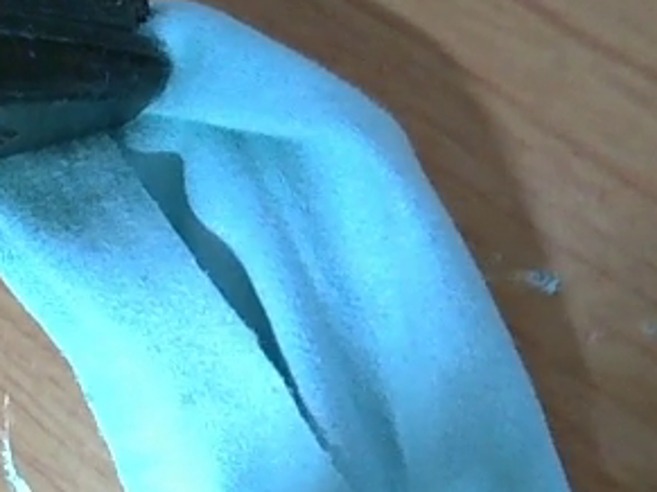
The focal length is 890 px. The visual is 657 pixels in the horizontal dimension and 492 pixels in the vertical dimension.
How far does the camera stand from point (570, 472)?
0.087 meters

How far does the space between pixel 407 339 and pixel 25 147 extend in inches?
1.77

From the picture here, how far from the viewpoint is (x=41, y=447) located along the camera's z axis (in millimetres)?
122

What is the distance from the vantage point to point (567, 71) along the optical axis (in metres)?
0.082

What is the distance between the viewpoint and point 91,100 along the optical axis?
0.086 metres

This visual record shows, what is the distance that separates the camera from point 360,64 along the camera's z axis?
0.299ft

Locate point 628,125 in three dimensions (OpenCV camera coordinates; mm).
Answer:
(27, -11, 80)

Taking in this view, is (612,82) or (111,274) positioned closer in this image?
(612,82)

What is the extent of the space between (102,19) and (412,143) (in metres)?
0.034

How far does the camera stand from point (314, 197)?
0.092 metres

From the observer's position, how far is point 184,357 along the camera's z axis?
99 millimetres

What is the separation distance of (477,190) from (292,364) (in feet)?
0.088

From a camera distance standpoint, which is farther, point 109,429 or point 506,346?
point 109,429

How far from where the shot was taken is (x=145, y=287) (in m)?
0.100

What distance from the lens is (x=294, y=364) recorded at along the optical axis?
0.311 feet

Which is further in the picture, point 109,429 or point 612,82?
point 109,429

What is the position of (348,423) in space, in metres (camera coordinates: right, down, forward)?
(0.002, 0.019, 0.093)

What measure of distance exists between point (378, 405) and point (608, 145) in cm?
3.4

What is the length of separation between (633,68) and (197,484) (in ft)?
0.210

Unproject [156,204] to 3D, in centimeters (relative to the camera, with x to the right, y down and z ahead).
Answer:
(-2.0, -0.5, 10.0)
